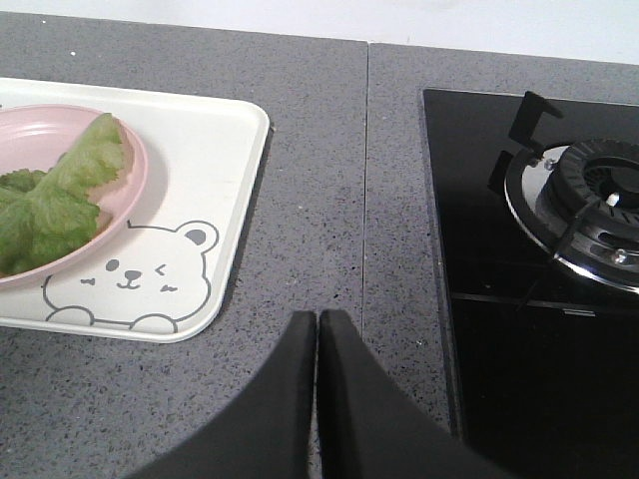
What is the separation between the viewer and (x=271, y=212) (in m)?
0.412

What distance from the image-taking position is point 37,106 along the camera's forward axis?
44.0 cm

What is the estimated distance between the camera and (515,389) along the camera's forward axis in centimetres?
31.1

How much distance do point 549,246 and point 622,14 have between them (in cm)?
36.0

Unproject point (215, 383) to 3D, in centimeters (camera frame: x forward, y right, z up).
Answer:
(31.0, -6.5, -10.1)

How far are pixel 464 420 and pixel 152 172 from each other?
1.028ft

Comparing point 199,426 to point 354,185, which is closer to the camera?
point 199,426

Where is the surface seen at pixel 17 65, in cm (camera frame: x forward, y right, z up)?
(54.0, -32.7, 17.1)

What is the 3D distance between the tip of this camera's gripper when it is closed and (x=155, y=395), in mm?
222

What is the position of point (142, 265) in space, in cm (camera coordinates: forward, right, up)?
(36.4, -13.0, -3.2)

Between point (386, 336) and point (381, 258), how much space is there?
6.7 centimetres

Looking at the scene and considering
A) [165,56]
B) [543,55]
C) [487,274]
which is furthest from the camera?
[543,55]

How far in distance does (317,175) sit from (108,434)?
0.259m

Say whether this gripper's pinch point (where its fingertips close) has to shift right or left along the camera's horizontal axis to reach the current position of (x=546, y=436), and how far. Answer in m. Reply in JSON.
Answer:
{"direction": "right", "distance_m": 0.133}

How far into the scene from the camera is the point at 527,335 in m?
0.337

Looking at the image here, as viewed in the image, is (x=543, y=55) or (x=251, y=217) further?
(x=543, y=55)

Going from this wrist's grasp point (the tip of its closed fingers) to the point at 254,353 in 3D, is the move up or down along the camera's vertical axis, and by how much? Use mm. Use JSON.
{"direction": "down", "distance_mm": 56}

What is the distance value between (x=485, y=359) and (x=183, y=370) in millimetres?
195

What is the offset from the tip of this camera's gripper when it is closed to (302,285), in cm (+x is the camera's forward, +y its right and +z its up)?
(24.2, -1.3, -1.7)

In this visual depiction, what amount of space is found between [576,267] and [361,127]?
0.234 meters

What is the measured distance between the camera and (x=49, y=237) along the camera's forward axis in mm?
362

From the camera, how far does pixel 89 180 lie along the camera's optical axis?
1.271ft

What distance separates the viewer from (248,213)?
0.409 metres

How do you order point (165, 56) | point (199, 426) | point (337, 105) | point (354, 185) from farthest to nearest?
point (165, 56) → point (337, 105) → point (354, 185) → point (199, 426)

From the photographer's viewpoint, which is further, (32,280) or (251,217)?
(251,217)

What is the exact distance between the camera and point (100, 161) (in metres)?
0.396

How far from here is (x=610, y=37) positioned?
23.26 inches
